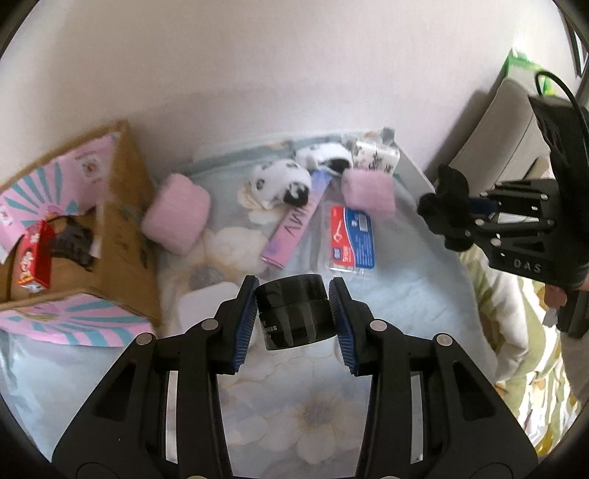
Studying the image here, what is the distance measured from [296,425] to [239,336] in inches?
4.99

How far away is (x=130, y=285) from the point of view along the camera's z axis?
13.8 centimetres

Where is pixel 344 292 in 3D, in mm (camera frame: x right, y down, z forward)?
(24, 23, 103)

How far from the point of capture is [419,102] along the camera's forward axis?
0.936 feet

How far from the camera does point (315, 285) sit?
112 millimetres

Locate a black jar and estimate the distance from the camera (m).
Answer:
[294,313], 0.101 m

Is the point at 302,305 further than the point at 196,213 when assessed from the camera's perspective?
No

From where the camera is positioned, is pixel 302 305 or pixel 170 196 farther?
pixel 170 196

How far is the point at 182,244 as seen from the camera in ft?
0.648

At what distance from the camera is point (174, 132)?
212 millimetres

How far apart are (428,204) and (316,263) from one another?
119mm

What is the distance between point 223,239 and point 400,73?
12.93 inches

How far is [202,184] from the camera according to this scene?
0.250m

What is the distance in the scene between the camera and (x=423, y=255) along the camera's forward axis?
0.752 feet

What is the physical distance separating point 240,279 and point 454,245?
0.627 feet

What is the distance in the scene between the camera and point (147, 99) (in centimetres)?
15.7

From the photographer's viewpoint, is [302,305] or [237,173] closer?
[302,305]

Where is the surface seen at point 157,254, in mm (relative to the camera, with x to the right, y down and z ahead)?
(-142, 11, 205)
